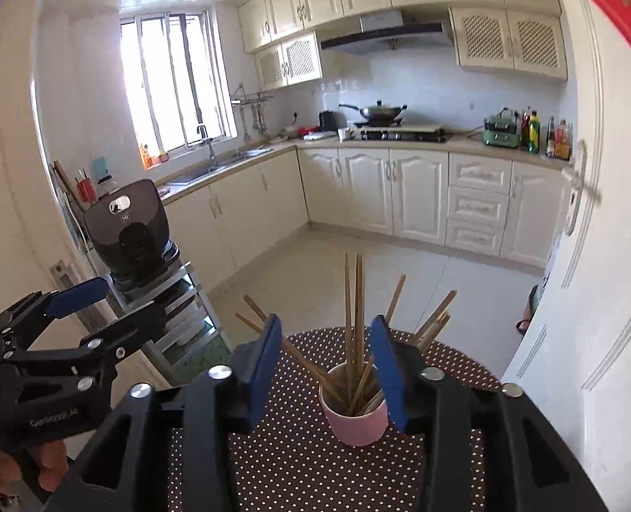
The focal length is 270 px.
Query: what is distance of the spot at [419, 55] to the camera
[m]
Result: 1.55 m
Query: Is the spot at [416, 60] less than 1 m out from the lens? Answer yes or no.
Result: no
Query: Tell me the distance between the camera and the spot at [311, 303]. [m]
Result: 1.62 m
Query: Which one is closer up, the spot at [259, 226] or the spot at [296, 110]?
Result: the spot at [259, 226]
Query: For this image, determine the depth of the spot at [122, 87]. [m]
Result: 1.31 m
